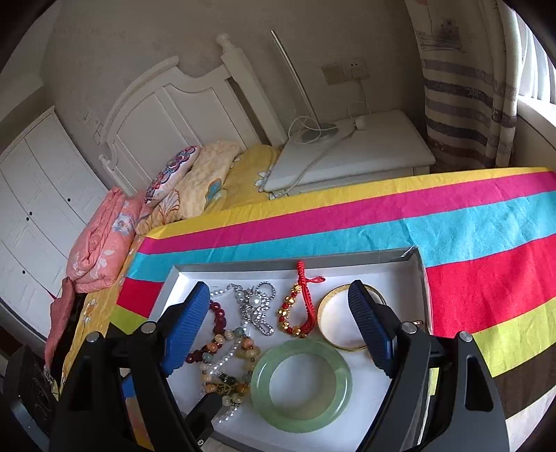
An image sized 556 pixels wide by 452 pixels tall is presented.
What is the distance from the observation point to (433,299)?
0.136 m

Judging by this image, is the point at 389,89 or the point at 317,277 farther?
the point at 389,89

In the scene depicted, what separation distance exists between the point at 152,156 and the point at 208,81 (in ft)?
2.297

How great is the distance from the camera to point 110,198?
3.107ft

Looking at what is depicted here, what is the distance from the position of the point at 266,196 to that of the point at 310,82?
523mm

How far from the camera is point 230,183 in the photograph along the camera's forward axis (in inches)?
32.65

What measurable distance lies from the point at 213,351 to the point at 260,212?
20.6 centimetres

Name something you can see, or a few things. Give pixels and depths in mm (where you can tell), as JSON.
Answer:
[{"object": "tray", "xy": [278, 266], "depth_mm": 207}, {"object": "gold bangle", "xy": [344, 320]}, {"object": "brooch", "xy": [255, 306], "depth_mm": 196}, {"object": "red cord bracelet", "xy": [301, 306]}, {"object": "curtain", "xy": [462, 87]}, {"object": "striped multicolour cloth", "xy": [452, 223], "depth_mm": 169}]

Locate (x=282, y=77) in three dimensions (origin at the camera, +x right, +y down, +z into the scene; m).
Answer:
(0.012, -0.628, 0.725)

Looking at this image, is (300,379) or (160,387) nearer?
(160,387)

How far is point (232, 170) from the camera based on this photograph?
35.17 inches

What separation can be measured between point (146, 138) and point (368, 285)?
1.431 meters

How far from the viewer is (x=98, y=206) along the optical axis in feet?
5.285

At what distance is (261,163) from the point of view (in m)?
0.824

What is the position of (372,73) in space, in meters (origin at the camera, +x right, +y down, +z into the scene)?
(0.360, -0.608, 0.610)

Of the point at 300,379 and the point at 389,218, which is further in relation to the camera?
the point at 389,218

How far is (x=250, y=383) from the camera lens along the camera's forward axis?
0.486ft

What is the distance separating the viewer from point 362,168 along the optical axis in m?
0.532
